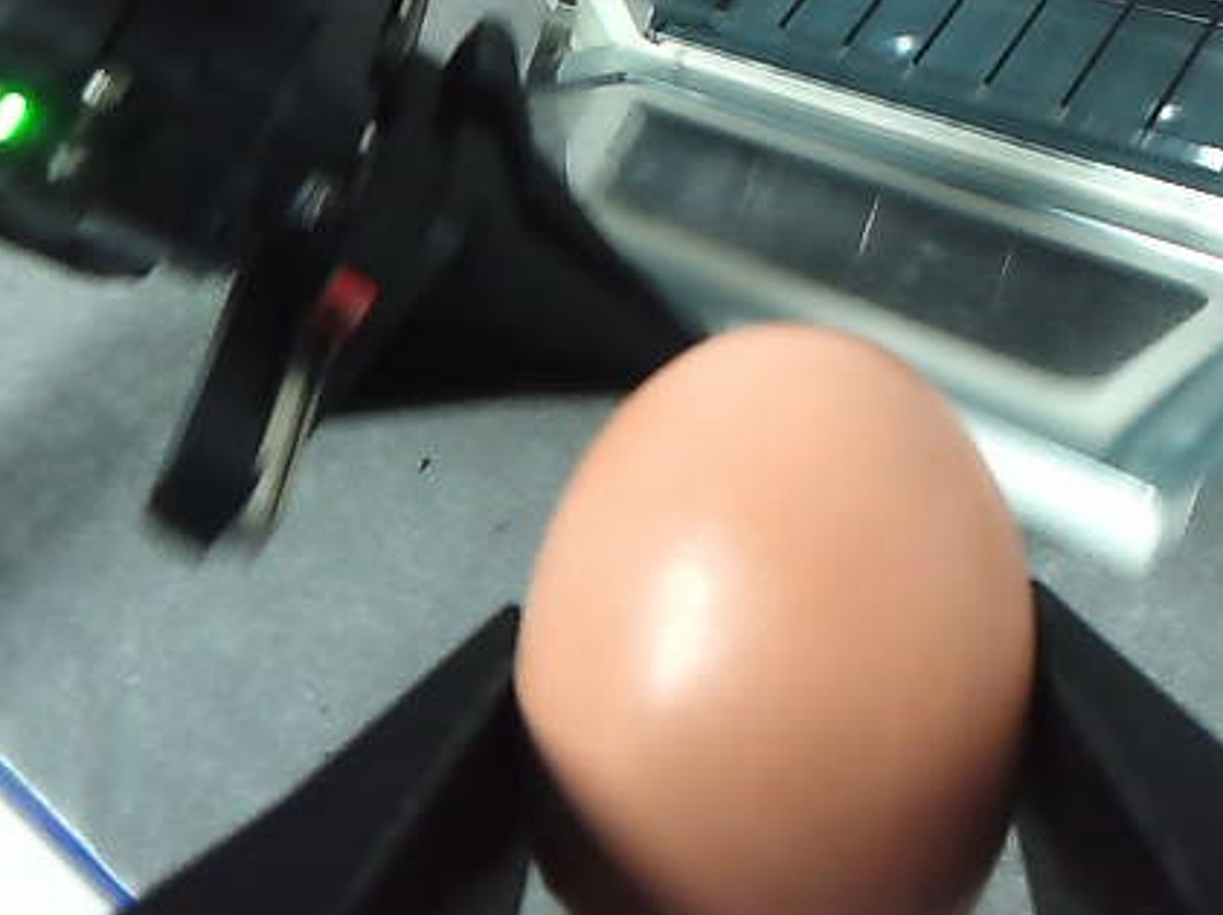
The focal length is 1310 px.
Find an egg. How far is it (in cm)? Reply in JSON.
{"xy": [779, 631], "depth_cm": 8.9}
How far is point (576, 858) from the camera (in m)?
0.093
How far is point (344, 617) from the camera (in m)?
0.430
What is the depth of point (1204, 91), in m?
0.430
